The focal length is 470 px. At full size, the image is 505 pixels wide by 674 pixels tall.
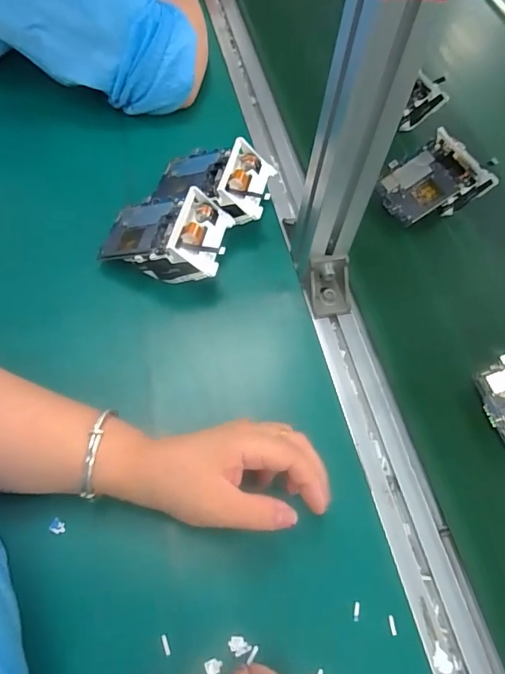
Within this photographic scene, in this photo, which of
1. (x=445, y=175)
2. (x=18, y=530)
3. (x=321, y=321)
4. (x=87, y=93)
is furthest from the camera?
(x=87, y=93)

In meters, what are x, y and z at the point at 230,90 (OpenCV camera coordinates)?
(-0.028, -0.315, 0.595)

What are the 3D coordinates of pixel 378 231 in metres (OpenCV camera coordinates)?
(0.135, -0.114, 0.508)

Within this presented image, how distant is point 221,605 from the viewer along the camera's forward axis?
0.329 meters

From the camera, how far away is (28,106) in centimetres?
53.5

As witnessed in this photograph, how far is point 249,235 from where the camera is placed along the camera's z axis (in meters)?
0.465

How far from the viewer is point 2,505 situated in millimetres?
340

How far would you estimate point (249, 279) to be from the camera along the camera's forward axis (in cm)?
44.6

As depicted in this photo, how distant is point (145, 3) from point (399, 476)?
51.2 cm

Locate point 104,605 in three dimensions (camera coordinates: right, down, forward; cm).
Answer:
(-10.0, 18.2, 32.4)

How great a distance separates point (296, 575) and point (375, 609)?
0.058 m

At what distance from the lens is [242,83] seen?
0.606m

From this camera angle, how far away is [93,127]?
53.0cm

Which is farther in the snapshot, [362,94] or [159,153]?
[159,153]

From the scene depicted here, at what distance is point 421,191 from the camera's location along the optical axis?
0.482 metres

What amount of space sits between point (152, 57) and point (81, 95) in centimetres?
10.5

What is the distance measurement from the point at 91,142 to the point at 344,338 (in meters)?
0.363

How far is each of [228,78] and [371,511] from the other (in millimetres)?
542

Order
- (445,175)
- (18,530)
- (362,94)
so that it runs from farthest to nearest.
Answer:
1. (445,175)
2. (18,530)
3. (362,94)

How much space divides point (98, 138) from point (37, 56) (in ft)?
0.319

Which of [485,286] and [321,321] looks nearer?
[321,321]

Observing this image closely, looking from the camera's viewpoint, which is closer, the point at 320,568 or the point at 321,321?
the point at 320,568

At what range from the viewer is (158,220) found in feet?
1.403
